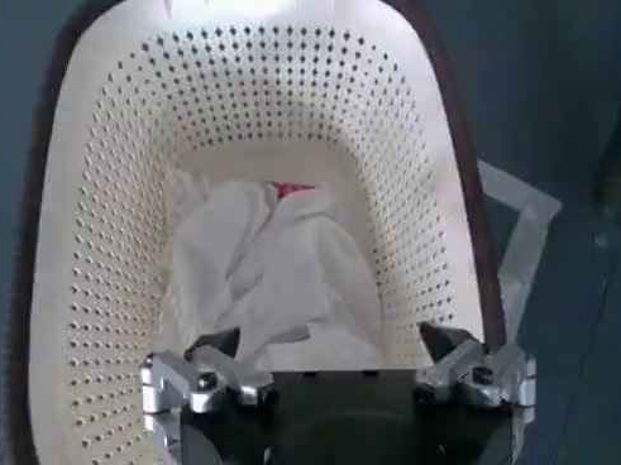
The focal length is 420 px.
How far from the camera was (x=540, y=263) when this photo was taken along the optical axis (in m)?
0.53

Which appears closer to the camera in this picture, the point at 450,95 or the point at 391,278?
the point at 450,95

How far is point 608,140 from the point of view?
0.59 m

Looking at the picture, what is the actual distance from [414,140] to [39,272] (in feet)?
1.02

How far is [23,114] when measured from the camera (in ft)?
1.86

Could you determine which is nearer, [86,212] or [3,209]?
[86,212]

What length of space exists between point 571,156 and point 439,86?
0.37m

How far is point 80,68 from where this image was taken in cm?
34.3

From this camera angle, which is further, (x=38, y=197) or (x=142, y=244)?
(x=142, y=244)

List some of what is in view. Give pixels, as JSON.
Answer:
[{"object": "white perforated basket", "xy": [253, 164]}]

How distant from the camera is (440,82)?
0.33 metres

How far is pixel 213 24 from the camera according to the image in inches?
15.58

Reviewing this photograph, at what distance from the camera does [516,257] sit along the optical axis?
1.745 feet

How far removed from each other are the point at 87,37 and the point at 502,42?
22.44 inches

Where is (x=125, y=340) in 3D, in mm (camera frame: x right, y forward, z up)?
(-177, 400, -104)

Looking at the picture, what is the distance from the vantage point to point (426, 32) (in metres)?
0.34

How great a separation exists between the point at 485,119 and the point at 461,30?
0.507ft

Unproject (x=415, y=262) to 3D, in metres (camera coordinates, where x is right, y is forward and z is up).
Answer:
(0.096, 0.379, -0.027)
